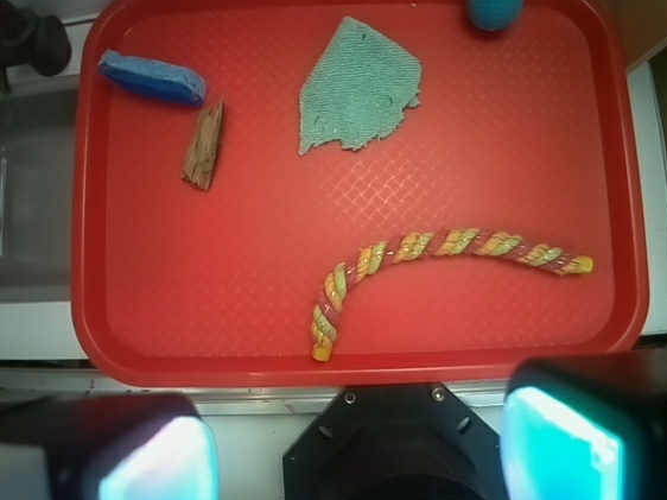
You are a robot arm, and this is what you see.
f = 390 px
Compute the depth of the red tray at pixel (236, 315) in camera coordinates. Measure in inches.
about 10.7 inches

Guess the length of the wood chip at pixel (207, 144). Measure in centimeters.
about 5.9 centimeters

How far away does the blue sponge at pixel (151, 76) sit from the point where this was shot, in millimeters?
about 260 millimeters

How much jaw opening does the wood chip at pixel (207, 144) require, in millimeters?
about 21 millimeters

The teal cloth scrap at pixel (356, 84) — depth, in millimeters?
about 278 millimeters

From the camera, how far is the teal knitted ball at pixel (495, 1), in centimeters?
about 26.4 centimeters

